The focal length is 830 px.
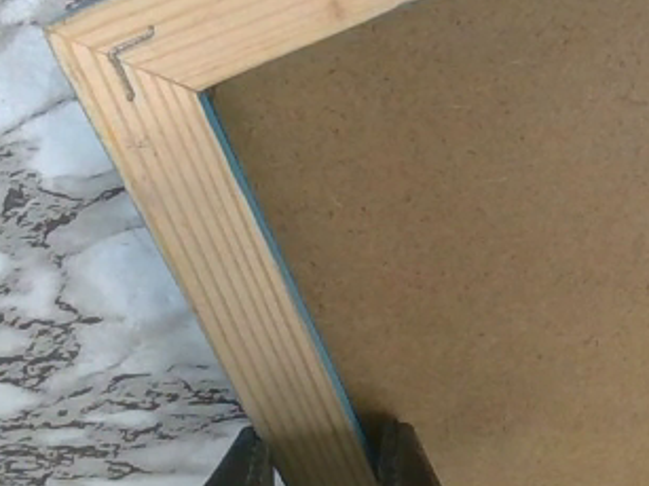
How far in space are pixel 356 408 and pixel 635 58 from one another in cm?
7.5

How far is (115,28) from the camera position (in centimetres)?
12.3

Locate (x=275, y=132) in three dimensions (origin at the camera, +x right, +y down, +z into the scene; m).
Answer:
(-0.007, -0.017, 0.135)

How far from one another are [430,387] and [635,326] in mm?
39

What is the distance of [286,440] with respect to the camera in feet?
0.455

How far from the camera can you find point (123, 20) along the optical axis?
0.123 metres

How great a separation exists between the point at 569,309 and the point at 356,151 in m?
0.048

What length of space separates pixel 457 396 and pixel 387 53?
62mm

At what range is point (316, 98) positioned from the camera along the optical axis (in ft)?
0.435

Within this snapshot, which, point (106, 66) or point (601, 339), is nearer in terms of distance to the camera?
point (106, 66)

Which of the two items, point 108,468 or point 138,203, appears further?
point 108,468

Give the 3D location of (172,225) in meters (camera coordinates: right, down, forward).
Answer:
(-0.024, -0.003, 0.132)

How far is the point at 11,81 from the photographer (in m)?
0.132

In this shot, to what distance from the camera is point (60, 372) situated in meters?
0.150

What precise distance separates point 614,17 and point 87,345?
0.103 m

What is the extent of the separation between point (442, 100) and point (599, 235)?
0.119ft

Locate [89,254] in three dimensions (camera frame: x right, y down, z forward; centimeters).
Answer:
(-3.9, 0.2, 14.2)

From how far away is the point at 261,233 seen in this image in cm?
13.3

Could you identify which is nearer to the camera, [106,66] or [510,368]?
[106,66]

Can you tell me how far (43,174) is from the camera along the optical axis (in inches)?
5.40

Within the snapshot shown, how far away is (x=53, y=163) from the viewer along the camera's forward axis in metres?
0.137
